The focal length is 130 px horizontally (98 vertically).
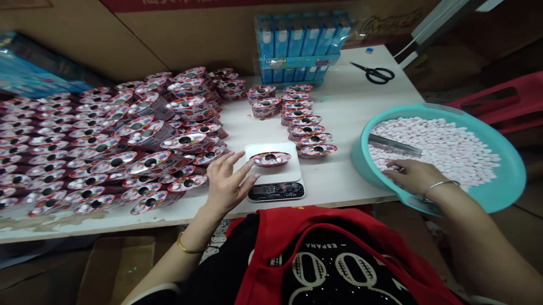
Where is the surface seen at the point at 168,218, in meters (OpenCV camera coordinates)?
(-0.270, 0.234, 0.353)

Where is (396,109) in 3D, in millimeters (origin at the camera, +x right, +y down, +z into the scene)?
(297, -132, 310)

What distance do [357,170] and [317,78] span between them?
1.344ft

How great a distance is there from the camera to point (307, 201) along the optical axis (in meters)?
0.35

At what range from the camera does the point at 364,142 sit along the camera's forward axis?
0.942ft

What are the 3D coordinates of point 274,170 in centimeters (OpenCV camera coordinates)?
(1.1, 6.2, 34.1)

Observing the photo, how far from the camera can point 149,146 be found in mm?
300

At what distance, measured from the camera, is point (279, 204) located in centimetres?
34.7

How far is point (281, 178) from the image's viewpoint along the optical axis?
34.1 cm

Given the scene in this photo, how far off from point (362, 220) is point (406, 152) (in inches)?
14.23

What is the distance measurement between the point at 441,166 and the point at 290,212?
1.351 ft

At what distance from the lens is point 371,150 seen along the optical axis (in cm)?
33.5

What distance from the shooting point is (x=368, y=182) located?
14.22 inches

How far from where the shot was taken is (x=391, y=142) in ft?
1.11

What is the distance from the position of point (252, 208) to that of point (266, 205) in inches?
1.45

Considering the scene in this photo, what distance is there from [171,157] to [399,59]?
0.92 meters

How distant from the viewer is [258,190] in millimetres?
340
